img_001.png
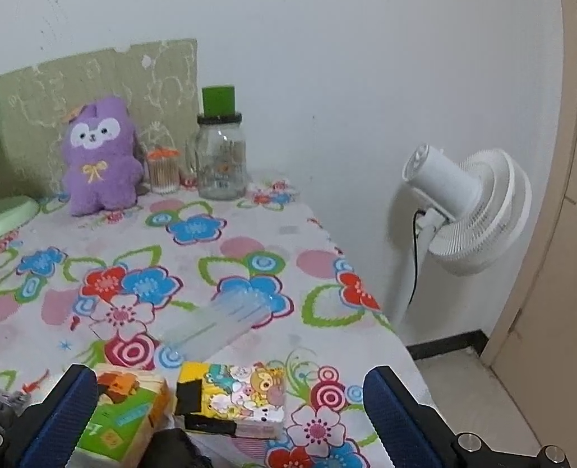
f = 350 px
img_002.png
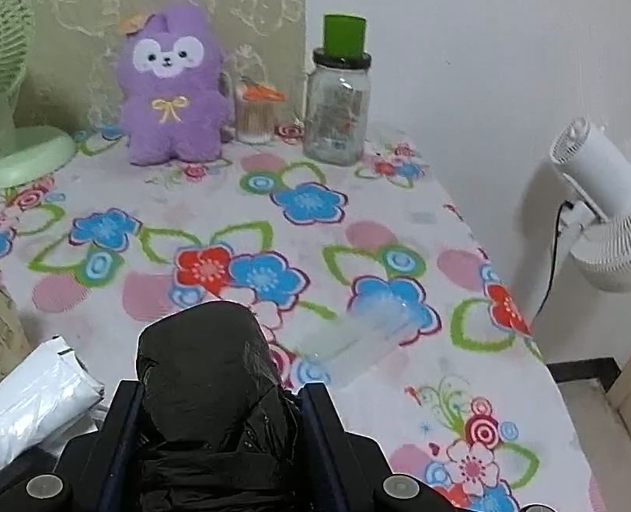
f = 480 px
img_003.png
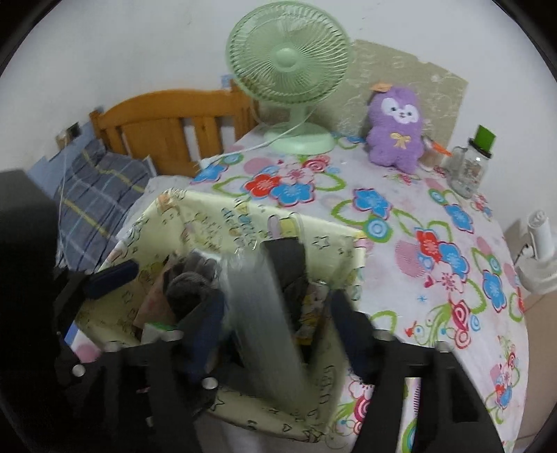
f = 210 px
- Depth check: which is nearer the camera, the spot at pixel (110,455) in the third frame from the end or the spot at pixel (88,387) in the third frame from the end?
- the spot at pixel (88,387) in the third frame from the end
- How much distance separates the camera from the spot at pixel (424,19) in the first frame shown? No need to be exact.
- 0.63 meters
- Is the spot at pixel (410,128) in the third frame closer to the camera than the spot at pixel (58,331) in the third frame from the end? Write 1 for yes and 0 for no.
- 0
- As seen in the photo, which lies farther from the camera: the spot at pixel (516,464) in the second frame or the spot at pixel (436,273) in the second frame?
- the spot at pixel (436,273) in the second frame
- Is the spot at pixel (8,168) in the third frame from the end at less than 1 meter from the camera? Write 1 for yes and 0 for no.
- 1
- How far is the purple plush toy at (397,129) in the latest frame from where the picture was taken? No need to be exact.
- 0.36 meters
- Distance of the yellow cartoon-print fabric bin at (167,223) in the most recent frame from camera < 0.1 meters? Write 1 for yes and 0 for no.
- 0
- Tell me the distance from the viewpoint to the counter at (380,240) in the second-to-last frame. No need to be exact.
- 0.48 meters
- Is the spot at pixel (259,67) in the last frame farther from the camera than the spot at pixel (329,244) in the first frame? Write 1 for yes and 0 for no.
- 0
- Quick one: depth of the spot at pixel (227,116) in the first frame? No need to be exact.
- 0.51 meters
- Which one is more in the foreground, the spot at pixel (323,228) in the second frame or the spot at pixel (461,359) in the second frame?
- the spot at pixel (461,359) in the second frame
